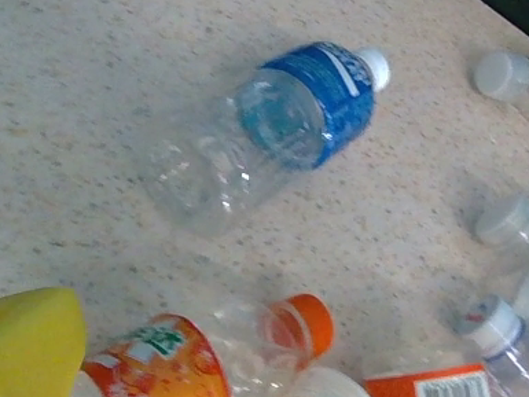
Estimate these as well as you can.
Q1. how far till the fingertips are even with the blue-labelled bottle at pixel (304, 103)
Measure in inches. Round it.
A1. The blue-labelled bottle at pixel (304, 103): 7in.

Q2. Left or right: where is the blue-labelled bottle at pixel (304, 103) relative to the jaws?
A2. Left for the blue-labelled bottle at pixel (304, 103).

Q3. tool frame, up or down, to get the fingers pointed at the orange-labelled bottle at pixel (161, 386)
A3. Move the gripper down.

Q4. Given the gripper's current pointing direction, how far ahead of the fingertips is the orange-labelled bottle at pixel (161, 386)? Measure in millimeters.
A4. Approx. 46mm.

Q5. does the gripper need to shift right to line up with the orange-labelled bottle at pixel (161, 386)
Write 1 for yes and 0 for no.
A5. 0

